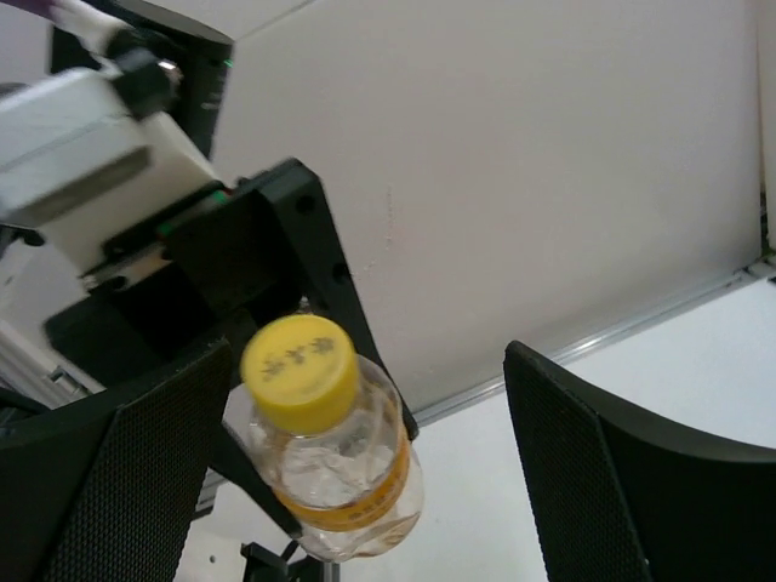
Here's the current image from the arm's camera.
How far to the left or right of where the gripper is pointing is the yellow cap @ [300, 363] in m? Count left as positive.
0.019

How far does the bottle @ [330, 448] sit to either side of the jaws in m? Count left as positive.
0.011

